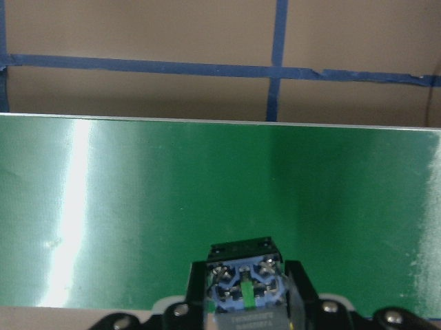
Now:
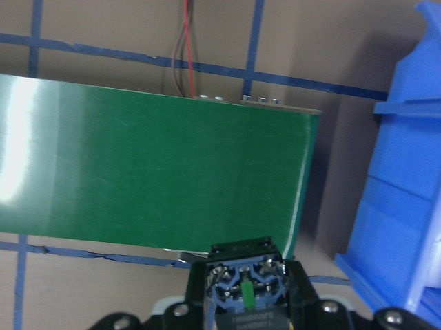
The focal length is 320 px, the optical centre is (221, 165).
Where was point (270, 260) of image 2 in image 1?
moved
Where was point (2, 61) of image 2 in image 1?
[235, 100]
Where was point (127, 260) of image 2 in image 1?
hidden
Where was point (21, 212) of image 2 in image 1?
hidden
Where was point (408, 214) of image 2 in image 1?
out of view
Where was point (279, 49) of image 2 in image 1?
out of view
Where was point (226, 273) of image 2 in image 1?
moved
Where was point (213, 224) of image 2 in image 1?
out of view
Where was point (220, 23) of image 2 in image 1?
out of view
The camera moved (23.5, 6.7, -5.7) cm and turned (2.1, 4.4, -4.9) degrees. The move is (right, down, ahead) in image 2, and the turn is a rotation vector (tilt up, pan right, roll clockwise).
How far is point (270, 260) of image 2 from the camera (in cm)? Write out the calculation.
Same point in image 1: it moved, so can't triangulate
Depth ≈ 15.2 cm
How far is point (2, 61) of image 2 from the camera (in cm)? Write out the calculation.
Same point in image 1: (235, 100)
Lens distortion: small
Corrected for the turn = (235, 100) rotated by (-2.1, -4.4, 4.9) degrees = (215, 113)
Parallax in x = 215 − 2 = 213 px
Pixels from centre = 215 − 221 = -6 px
Depth = (focal length × move right − pixels from centre × move ahead) ÷ parallax = (320 × 23.5 − (-6) × (-5.7)) ÷ 213 = (7520 − 34.2) ÷ 213 = 7485.8 ÷ 213 = 35.1 cm
